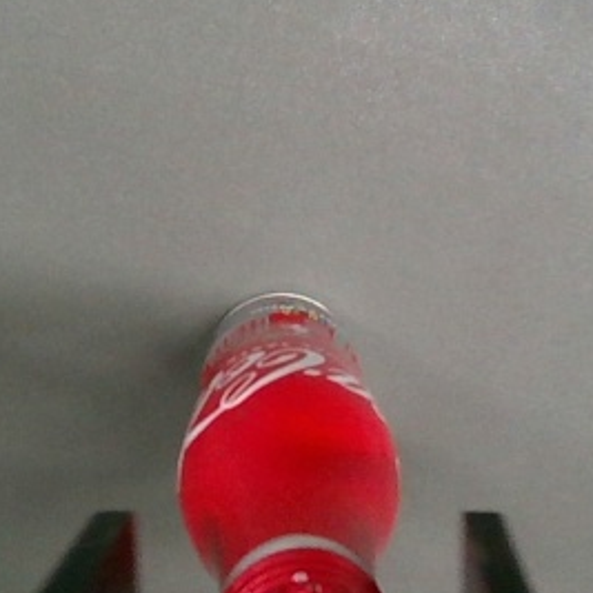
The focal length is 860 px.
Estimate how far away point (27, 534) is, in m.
0.294
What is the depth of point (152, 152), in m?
0.284
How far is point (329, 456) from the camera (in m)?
0.166
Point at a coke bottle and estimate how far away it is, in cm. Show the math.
Position in the image: (289, 469)
Endpoints: (187, 528), (392, 528)
Apparent size = 392 - 187 = 205 px
True size ≈ 3.9 cm
Depth = focal length · true size / apparent size = 860 · 3.9 / 205 = 16.4 cm
